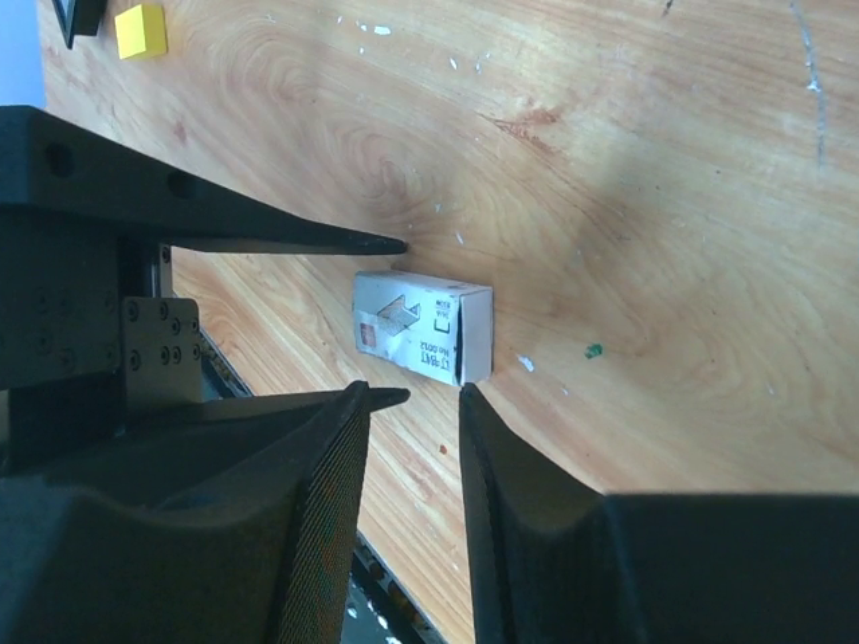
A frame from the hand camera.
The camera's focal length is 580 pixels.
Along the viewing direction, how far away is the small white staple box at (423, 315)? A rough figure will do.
19 cm
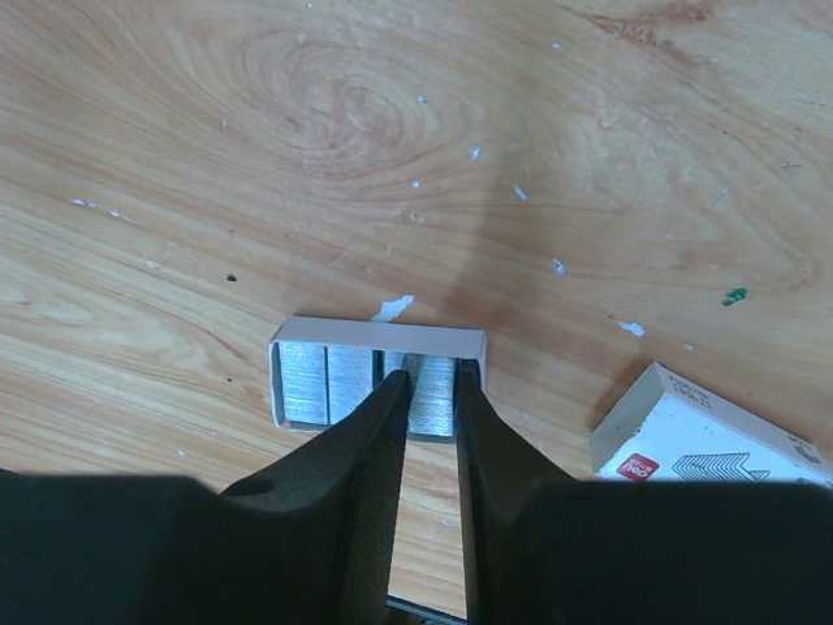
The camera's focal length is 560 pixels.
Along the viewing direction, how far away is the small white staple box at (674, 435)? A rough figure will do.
14 cm
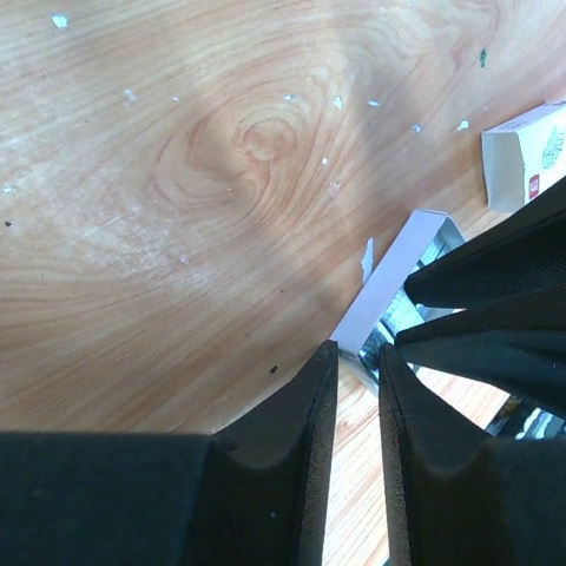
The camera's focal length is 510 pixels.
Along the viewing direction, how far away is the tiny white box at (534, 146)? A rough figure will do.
19 cm
